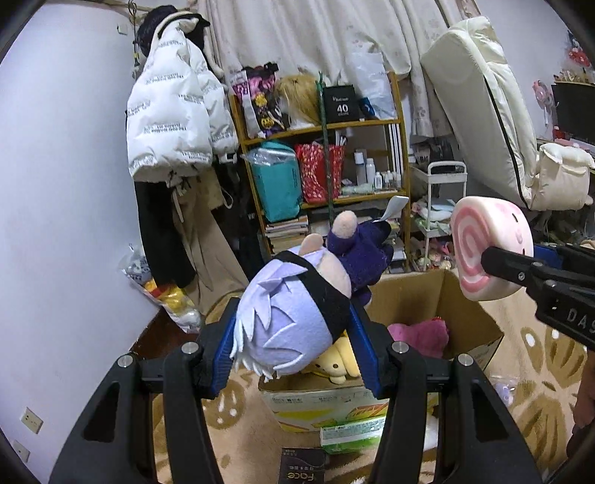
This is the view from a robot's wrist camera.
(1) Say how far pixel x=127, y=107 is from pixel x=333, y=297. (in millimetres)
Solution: 818 millimeters.
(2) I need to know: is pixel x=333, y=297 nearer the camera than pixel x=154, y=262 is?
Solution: Yes.
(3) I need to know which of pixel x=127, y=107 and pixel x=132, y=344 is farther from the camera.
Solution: Pixel x=132, y=344.
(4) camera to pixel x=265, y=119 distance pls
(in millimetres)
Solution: 843 millimeters.
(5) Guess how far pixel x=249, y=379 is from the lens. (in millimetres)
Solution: 302 millimeters.
